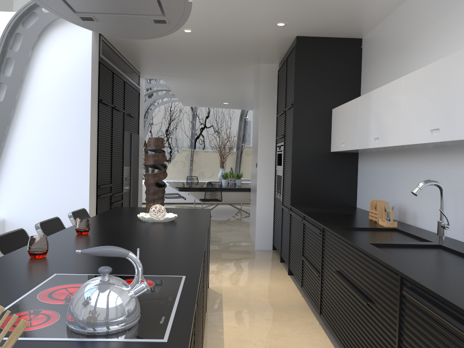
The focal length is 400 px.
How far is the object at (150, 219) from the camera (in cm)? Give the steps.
Edge pixels: (137, 216), (177, 216)
True size ≈ 33.4 cm
Size in pixels = 177 - 137 = 40 px
Distance = focal length · true size / size in pixels = 400 · 33.4 / 40 = 334.0 cm
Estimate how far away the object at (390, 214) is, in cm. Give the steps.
Edge pixels: (385, 206), (385, 226)
True size ≈ 17.7 cm
Size in pixels = 226 - 206 = 20 px
Distance = focal length · true size / size in pixels = 400 · 17.7 / 20 = 354.0 cm
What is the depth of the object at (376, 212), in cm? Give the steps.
Edge pixels: (377, 199), (377, 222)
True size ≈ 20.8 cm
Size in pixels = 222 - 199 = 23 px
Distance = focal length · true size / size in pixels = 400 · 20.8 / 23 = 361.7 cm
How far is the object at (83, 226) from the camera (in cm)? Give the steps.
Edge pixels: (82, 217), (82, 234)
True size ≈ 11.6 cm
Size in pixels = 234 - 217 = 17 px
Distance = focal length · true size / size in pixels = 400 · 11.6 / 17 = 272.9 cm
